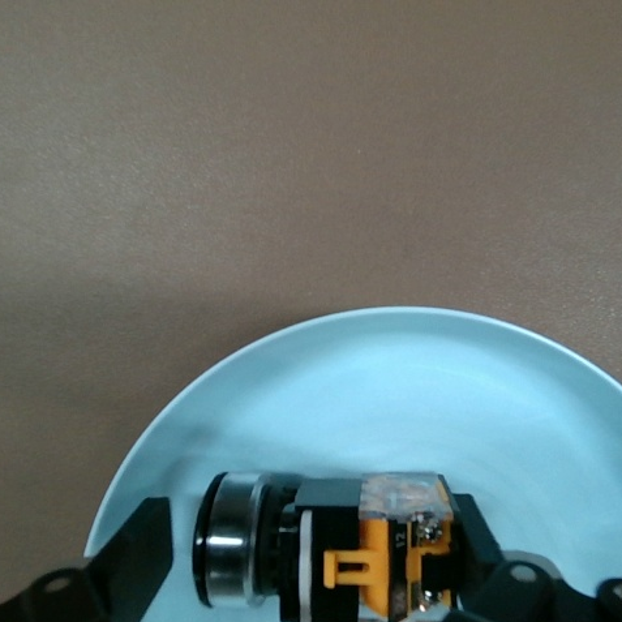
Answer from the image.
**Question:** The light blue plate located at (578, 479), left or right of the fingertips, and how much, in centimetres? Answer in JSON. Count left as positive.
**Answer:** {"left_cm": -8.1}

